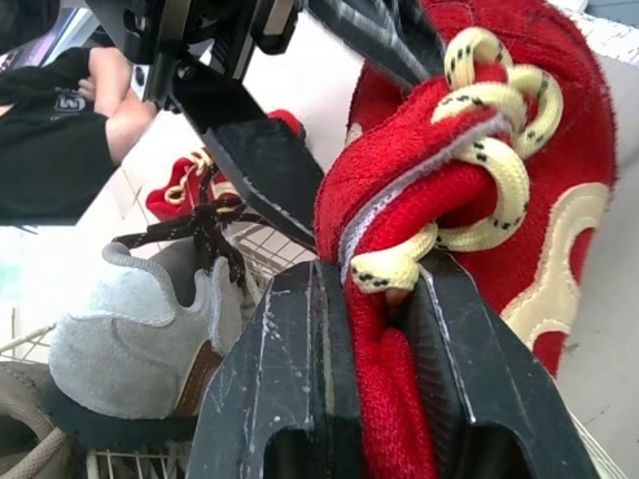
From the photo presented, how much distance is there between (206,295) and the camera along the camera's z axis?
0.559ft

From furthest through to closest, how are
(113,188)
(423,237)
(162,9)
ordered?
(113,188)
(162,9)
(423,237)

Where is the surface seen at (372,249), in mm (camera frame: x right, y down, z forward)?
(8, 1, 75)

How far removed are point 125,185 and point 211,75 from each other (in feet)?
1.770

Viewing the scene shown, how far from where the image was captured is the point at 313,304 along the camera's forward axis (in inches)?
2.73

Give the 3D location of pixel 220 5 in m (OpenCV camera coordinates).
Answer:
(-0.027, -0.065, 0.139)

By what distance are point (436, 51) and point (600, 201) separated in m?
0.047

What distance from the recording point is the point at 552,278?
0.099m

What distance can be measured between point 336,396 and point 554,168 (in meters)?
0.068

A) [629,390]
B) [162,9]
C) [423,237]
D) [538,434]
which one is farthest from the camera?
[629,390]

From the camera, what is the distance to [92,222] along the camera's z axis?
2.173 ft

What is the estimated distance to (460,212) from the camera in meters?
0.080

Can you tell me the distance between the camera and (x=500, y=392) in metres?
0.058

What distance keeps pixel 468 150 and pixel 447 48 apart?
0.079 ft

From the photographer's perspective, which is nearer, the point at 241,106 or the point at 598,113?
the point at 598,113

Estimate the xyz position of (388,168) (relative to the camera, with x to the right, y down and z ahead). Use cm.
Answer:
(1.0, -1.1, 7.6)

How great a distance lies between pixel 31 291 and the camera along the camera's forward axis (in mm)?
661

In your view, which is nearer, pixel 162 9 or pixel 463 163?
pixel 463 163

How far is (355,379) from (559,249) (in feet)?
0.193

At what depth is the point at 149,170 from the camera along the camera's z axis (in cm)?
61.6

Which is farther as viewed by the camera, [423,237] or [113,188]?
[113,188]

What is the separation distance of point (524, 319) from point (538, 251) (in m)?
0.013

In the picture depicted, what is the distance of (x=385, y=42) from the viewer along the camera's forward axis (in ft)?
0.302
